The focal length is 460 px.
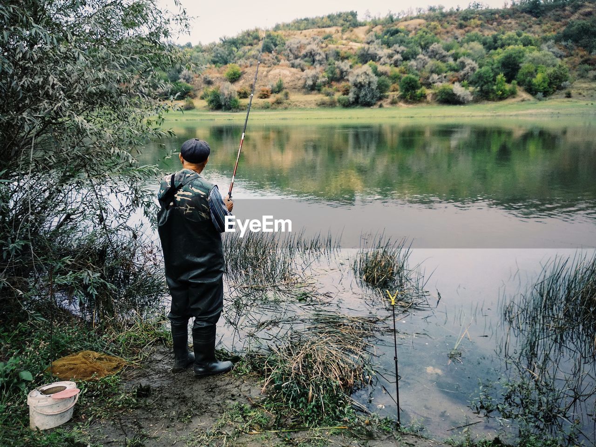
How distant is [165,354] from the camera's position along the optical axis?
4219mm

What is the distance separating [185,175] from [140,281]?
3042 mm

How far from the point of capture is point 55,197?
16.2ft

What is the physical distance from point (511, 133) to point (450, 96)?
2996cm

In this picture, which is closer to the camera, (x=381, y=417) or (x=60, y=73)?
(x=381, y=417)

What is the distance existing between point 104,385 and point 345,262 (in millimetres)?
4967

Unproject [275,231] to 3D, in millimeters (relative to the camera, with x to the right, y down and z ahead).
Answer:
(-511, 177, 10703)

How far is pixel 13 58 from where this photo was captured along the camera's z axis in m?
4.52

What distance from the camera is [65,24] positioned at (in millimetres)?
5082

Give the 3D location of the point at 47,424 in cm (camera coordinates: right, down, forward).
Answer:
(-162, 130, 299)

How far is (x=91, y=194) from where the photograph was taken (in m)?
5.38

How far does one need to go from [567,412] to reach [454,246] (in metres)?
6.36

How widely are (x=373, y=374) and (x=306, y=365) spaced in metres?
0.74

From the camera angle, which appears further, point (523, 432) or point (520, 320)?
point (520, 320)

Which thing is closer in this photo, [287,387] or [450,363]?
[287,387]

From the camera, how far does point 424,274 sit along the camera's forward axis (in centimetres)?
753

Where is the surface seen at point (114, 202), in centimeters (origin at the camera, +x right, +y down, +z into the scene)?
(-521, -60, 1316)

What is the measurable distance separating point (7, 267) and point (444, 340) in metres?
4.54

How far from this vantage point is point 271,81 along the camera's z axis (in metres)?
75.9

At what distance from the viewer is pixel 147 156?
1020 inches

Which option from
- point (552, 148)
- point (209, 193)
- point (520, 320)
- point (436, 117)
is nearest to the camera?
point (209, 193)

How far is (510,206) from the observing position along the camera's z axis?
48.8 feet

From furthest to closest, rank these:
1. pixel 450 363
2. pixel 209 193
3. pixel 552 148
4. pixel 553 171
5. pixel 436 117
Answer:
pixel 436 117, pixel 552 148, pixel 553 171, pixel 450 363, pixel 209 193
